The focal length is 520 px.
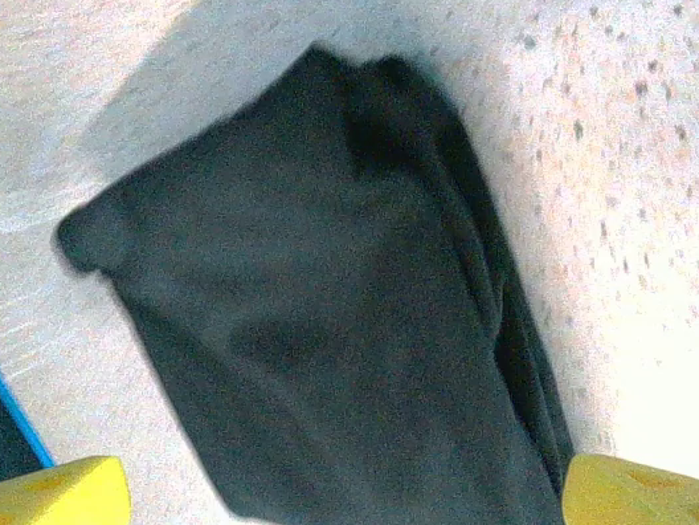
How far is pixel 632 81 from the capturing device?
159mm

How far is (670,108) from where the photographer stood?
6.14 inches

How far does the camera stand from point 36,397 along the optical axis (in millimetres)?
556

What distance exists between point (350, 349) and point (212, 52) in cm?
15.2

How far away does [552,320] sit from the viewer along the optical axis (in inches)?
7.80

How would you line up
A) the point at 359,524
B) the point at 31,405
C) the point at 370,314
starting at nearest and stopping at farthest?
the point at 370,314 → the point at 359,524 → the point at 31,405

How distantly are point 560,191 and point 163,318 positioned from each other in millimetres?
195

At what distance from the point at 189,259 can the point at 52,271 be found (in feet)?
0.88

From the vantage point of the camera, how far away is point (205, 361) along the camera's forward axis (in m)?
0.26

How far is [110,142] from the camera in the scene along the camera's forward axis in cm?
31.2

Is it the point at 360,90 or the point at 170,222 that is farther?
the point at 170,222

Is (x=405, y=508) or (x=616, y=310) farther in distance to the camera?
(x=405, y=508)

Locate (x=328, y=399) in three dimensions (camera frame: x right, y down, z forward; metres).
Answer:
(-0.009, 0.057, 0.214)

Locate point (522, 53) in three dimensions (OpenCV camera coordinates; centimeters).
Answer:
(5.6, -6.8, 17.3)

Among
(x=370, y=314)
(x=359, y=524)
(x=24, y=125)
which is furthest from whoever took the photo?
(x=24, y=125)

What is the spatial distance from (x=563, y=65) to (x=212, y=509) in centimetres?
40.7

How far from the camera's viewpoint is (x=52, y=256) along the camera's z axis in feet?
1.34

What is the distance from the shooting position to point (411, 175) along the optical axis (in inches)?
6.80

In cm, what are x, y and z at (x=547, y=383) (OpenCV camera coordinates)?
(8.0, 4.9, 20.8)

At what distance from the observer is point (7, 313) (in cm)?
51.4

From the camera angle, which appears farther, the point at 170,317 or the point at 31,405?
the point at 31,405

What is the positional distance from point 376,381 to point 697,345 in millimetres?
112

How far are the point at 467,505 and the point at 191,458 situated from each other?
27.3 centimetres
